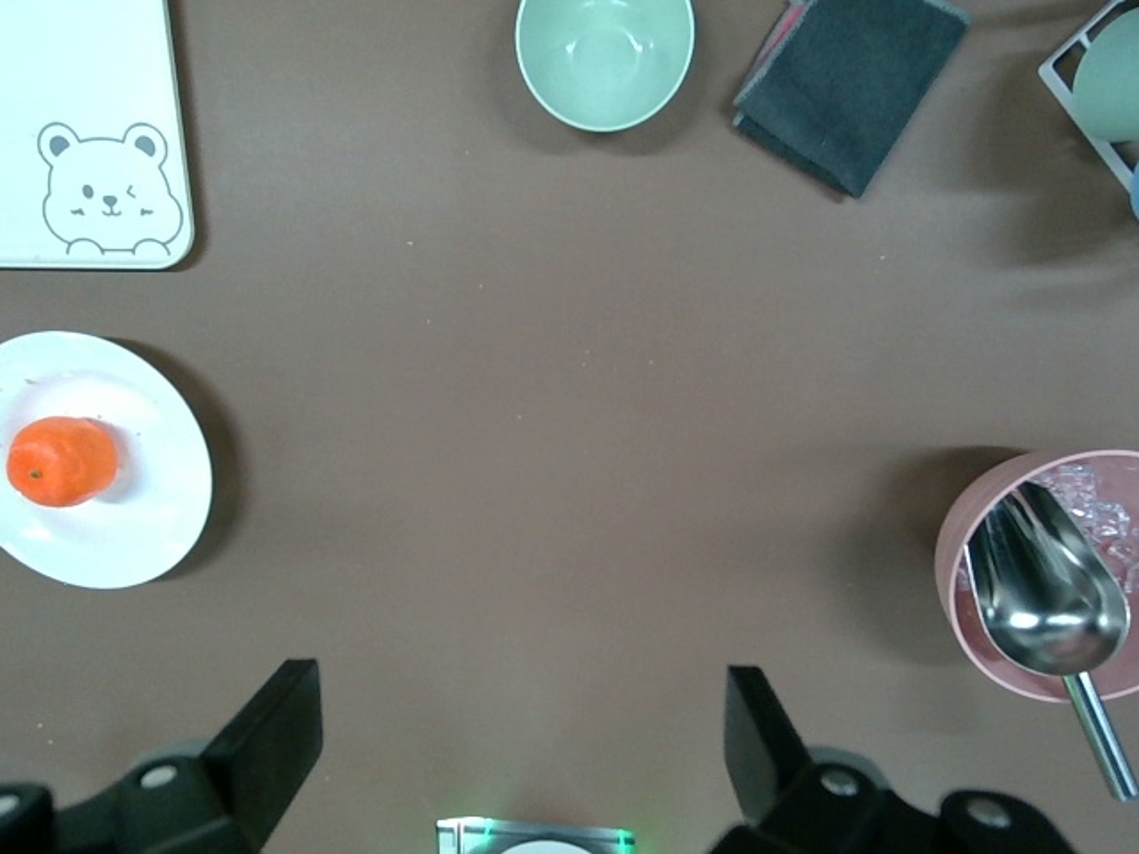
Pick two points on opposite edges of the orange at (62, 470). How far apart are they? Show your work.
True size ≈ 7.3 cm
Opposite edges: (62, 417), (62, 506)
Size in the image = 506 − 417 = 89 px
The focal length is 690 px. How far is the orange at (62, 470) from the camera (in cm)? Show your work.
Depth = focal length × true size / size in the image = 690 × 7.3 / 89 = 56.6 cm
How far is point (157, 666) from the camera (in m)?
0.65
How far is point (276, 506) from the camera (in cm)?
60.9
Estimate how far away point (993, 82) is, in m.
0.50
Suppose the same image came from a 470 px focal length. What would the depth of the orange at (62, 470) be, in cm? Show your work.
Depth = focal length × true size / size in the image = 470 × 7.3 / 89 = 38.6 cm
